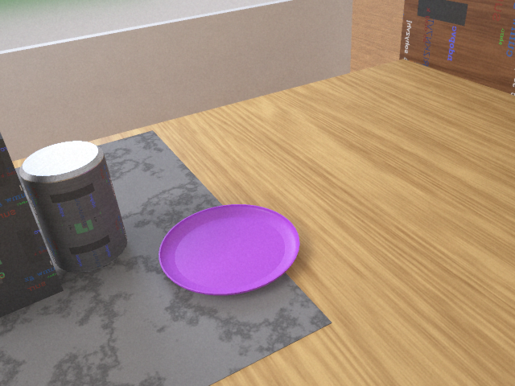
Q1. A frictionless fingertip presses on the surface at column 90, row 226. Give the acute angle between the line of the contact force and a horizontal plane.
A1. 0 deg

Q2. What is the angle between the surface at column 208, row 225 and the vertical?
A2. 88 deg

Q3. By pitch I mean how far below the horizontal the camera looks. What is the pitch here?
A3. 32 deg

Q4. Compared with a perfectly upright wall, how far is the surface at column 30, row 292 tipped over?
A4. 0 deg

